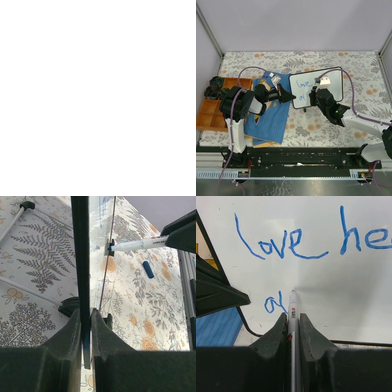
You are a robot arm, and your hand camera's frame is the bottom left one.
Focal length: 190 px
1. Measured only along the gripper's pointing direction, how far away from the fingertips is the small blue pen cap at pixel (148, 269) (centimetres)? Round it.
24 centimetres
2. how far left or right do the fingers have to go to be in line with the small blue pen cap at pixel (148, 269)
I need it in centimetres. Round it.
14 centimetres right
